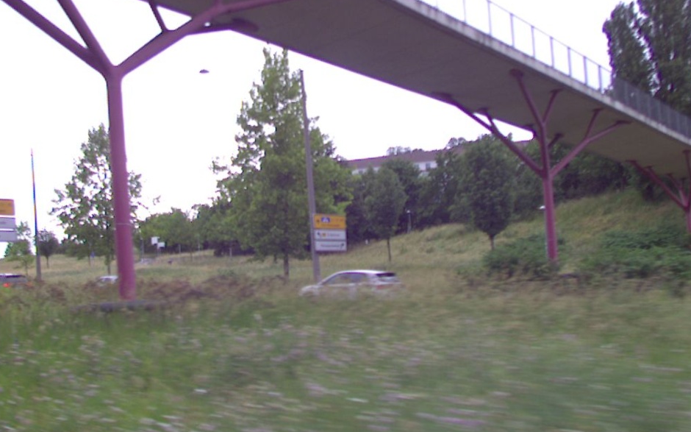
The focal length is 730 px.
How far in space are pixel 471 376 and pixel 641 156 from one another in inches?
1499

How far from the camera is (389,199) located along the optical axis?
5736 cm

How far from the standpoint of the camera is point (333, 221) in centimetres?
3585

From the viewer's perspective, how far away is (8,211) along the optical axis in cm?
2995

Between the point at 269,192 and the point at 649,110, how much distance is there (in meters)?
18.5

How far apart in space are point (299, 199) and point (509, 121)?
12.3 meters

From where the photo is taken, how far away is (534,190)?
6587cm

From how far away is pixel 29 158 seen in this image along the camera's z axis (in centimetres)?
5417

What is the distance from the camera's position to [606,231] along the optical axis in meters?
54.5

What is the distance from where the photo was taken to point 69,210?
54.2 metres

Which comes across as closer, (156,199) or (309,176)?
(309,176)

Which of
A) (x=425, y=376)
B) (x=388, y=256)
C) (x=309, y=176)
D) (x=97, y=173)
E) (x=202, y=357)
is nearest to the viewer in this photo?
(x=425, y=376)

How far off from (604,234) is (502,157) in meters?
8.39

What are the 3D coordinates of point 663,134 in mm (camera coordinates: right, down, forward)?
(14650, -3600, 35220)

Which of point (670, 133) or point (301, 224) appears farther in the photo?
point (301, 224)

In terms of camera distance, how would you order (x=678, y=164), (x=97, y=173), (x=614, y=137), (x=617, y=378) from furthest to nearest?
1. (x=97, y=173)
2. (x=678, y=164)
3. (x=614, y=137)
4. (x=617, y=378)

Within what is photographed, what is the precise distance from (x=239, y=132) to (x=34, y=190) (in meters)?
22.9

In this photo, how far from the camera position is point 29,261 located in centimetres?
6446

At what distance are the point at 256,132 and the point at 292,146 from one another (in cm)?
314

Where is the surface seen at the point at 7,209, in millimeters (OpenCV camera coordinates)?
(-14092, -280, 29938)

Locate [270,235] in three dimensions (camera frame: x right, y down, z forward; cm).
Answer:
(-412, 104, 3993)

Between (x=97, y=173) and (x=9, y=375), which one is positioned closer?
(x=9, y=375)

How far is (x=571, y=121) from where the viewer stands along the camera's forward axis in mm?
31576
